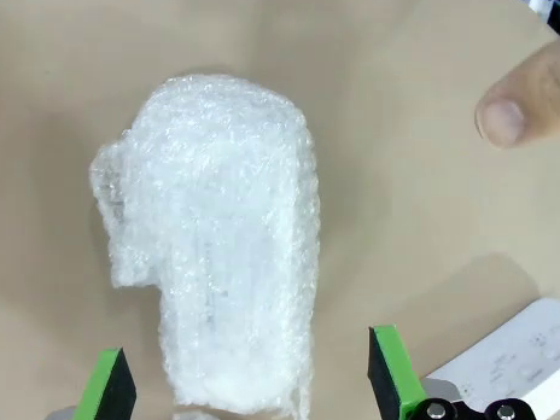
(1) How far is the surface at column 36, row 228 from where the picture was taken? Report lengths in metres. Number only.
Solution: 0.222
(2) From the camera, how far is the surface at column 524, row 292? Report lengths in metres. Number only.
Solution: 0.293
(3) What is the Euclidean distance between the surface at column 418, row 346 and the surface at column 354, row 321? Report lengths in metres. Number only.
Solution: 0.059
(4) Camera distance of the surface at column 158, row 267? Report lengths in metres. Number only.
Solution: 0.159
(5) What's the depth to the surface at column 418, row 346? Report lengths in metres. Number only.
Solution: 0.291
